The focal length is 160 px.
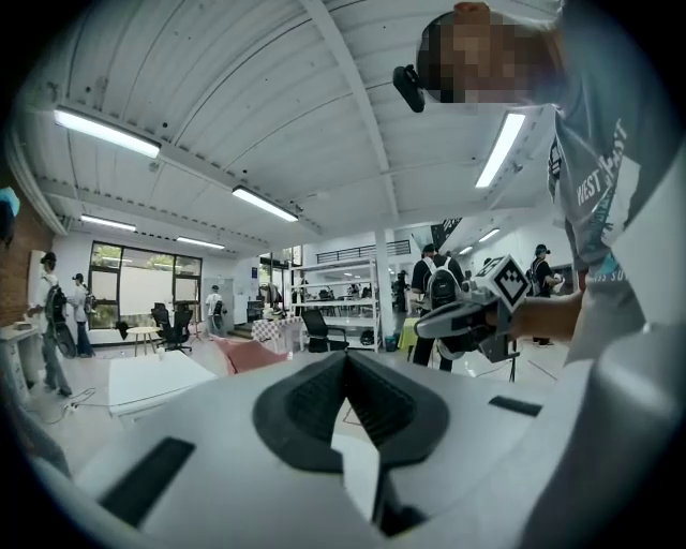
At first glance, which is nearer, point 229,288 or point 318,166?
point 318,166

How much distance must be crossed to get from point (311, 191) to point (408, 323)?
261.3 cm

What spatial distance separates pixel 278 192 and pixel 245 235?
7.378 feet

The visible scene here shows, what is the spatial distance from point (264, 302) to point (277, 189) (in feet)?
12.42

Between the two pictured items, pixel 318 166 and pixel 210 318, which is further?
pixel 210 318

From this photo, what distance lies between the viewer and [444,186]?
2235 millimetres

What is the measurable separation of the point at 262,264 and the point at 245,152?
377.0 centimetres

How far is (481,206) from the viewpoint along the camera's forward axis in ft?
8.26

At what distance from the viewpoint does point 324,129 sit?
52.09 inches

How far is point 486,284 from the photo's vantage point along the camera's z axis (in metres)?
0.20

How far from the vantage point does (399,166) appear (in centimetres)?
187.9

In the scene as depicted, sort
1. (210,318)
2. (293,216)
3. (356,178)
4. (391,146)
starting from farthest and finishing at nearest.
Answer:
(210,318) → (293,216) → (356,178) → (391,146)

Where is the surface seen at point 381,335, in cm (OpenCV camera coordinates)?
(82.2, 127.3, 315.8)

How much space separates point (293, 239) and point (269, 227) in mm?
787

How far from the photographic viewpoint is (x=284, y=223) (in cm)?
347.5

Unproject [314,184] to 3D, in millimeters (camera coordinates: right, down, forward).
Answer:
(-404, -1351, 2259)

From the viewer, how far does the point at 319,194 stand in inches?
83.14

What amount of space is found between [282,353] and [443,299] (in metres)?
1.71

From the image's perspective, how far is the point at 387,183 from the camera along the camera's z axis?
6.645 feet

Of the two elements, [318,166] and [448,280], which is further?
[318,166]

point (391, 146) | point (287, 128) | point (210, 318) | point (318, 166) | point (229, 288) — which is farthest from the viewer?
point (229, 288)

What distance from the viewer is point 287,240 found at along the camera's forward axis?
4342mm

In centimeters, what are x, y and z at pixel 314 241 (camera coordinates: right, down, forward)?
(-69.3, -82.9, 412.1)
